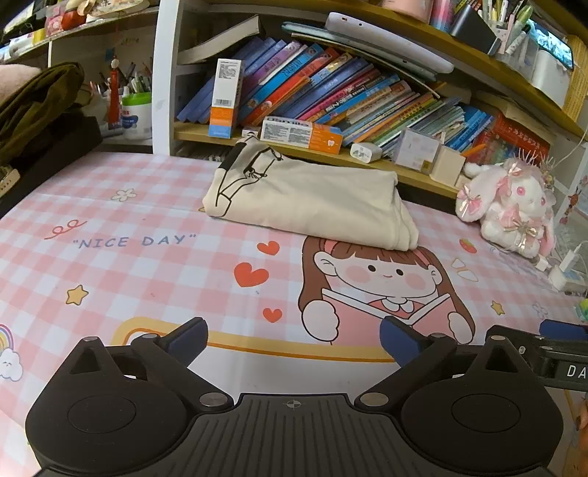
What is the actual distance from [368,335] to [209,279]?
6.00 inches

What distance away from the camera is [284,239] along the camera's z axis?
0.313m

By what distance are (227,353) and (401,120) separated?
0.505m

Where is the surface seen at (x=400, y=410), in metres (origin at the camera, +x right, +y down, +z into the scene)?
(0.027, 0.040, 0.058)

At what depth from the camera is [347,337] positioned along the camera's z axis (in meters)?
0.224

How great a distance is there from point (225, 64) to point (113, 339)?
41.6 centimetres

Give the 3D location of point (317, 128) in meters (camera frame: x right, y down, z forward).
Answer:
(0.039, -0.218, 0.446)

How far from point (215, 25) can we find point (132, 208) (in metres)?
0.447

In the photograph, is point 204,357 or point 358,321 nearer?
point 204,357

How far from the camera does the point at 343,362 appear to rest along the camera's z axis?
20.3cm

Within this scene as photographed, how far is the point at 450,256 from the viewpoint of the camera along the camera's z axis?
356 millimetres

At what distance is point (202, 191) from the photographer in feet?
1.202

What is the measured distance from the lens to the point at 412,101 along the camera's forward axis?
0.437 m

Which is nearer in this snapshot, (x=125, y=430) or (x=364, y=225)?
(x=125, y=430)

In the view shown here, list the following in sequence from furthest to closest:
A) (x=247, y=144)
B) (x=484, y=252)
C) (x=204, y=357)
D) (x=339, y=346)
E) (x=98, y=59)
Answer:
1. (x=98, y=59)
2. (x=484, y=252)
3. (x=247, y=144)
4. (x=339, y=346)
5. (x=204, y=357)

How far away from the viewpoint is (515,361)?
65mm

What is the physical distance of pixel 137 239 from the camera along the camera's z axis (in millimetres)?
267

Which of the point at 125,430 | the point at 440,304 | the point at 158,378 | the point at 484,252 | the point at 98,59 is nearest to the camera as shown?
the point at 125,430

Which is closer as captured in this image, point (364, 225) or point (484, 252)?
point (364, 225)

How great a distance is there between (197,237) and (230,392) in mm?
177

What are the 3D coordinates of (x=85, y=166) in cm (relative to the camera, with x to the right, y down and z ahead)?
(-39.0, -16.2, 38.2)

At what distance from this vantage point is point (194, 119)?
1.589 feet

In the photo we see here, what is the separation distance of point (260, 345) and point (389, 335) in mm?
113
